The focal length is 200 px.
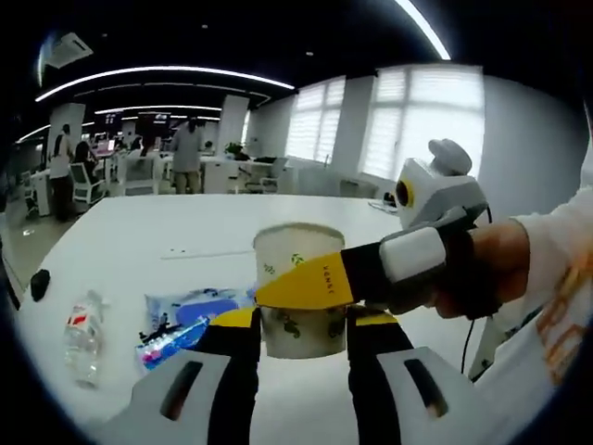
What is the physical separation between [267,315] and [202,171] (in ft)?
10.440

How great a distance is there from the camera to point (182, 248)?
44.3 centimetres

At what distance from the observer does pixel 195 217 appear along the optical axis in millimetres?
642

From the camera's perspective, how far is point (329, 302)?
8.2 cm

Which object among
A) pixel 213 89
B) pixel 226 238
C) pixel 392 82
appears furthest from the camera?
pixel 213 89

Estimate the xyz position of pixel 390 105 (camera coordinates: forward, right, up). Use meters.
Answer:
(2.241, 1.244, 1.658)

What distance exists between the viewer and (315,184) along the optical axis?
1861 millimetres

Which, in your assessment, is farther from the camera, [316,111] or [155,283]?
[316,111]

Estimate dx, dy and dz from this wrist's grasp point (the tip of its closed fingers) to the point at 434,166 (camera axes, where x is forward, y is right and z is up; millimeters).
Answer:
(7, 111, 96)

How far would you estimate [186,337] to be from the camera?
0.624 feet

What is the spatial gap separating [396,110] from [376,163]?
33.32 inches

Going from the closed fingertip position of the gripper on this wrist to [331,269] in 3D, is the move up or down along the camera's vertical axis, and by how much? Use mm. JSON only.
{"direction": "up", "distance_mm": 29}

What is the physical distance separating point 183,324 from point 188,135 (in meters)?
2.710

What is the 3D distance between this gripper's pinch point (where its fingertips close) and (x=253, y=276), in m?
0.312

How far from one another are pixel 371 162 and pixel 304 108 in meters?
2.333

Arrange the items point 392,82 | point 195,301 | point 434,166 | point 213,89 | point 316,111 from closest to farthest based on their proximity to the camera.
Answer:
point 434,166
point 195,301
point 392,82
point 316,111
point 213,89

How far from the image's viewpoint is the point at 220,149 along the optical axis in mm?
5118

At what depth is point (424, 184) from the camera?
125mm

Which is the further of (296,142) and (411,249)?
(296,142)

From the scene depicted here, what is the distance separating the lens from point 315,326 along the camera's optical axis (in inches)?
3.70

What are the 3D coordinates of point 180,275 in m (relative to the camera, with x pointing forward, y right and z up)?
(0.348, -0.262, -0.115)

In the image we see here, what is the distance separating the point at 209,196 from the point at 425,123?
8.114 feet

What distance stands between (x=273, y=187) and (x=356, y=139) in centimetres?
152.5

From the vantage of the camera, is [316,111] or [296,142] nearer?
[316,111]

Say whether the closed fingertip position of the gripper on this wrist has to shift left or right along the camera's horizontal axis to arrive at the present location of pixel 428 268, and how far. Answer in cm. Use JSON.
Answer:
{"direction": "right", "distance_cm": 6.0}

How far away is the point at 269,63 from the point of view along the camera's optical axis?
303.3 centimetres

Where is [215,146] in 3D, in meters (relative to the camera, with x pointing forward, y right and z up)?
(5.104, -2.597, 2.210)
